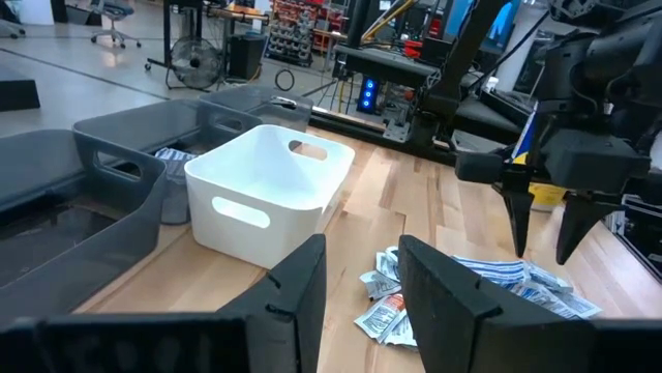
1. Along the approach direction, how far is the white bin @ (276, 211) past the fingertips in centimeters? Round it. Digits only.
17
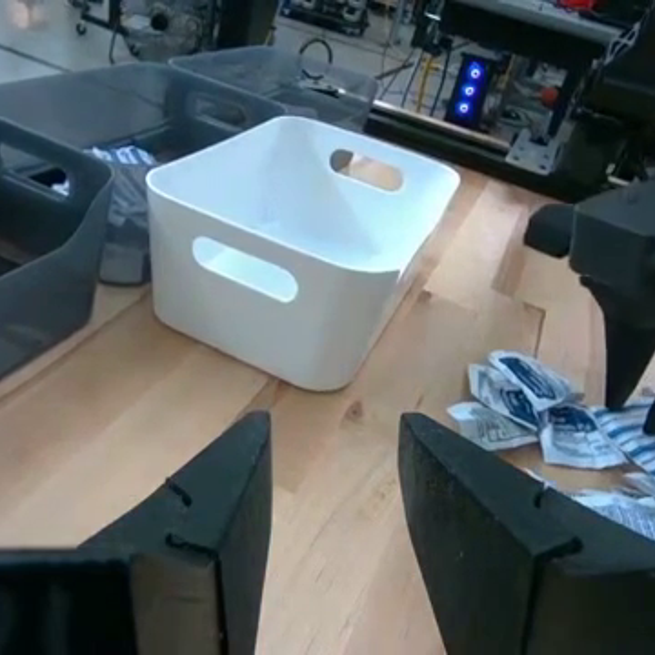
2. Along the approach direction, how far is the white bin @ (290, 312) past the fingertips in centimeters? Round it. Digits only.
18
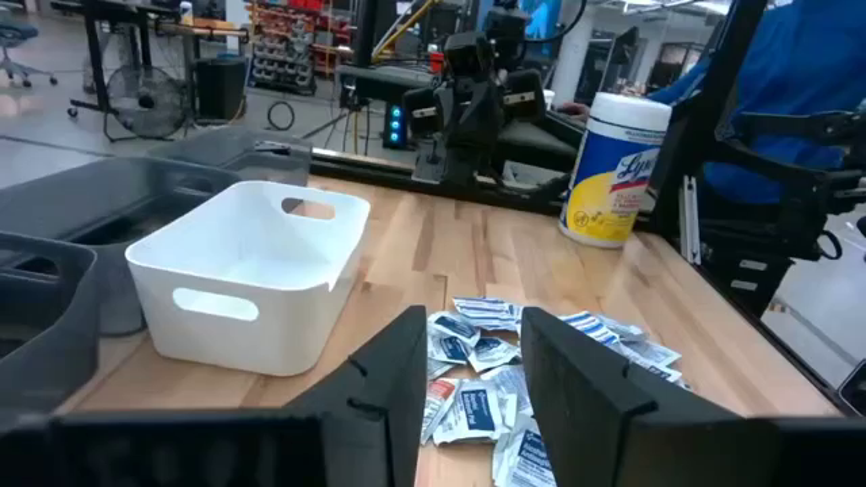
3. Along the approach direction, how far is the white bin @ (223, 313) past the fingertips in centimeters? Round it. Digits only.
17
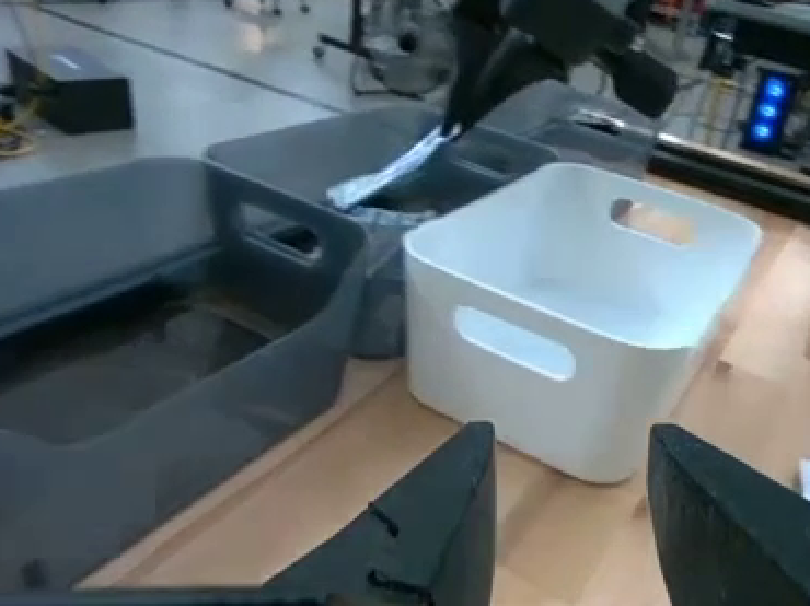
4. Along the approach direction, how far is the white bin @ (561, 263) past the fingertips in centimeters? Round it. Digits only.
35
